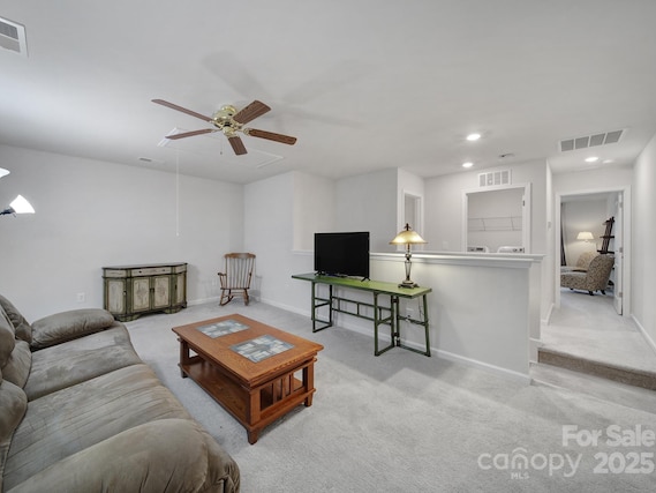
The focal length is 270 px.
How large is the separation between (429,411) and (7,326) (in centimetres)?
287

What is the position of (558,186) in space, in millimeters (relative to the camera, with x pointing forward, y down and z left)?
(5166, -1080, -4107)

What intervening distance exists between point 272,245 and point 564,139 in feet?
14.8

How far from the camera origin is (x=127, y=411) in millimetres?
1285

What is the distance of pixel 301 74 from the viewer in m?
2.04

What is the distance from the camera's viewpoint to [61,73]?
192cm

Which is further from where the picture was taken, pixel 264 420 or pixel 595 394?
pixel 595 394

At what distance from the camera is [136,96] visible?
2252mm

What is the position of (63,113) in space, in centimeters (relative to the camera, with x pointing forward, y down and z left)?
(253, -131, 261)

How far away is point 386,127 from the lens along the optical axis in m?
3.06

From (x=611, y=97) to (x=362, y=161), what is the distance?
104 inches

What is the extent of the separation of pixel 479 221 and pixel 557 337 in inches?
163

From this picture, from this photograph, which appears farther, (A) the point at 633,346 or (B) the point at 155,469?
(A) the point at 633,346

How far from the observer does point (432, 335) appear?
124 inches

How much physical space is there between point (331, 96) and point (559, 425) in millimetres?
3026

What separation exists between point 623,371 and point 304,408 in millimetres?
3066

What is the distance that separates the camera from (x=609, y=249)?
716 centimetres

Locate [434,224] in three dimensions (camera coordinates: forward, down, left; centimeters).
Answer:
(550, -43, -205)

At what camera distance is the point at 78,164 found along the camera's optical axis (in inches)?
154

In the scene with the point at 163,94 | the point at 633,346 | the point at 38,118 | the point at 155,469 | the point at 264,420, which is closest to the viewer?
the point at 155,469

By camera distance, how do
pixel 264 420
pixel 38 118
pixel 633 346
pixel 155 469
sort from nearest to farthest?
pixel 155 469
pixel 264 420
pixel 38 118
pixel 633 346

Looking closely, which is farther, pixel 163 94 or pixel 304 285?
pixel 304 285

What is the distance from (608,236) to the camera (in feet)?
21.7
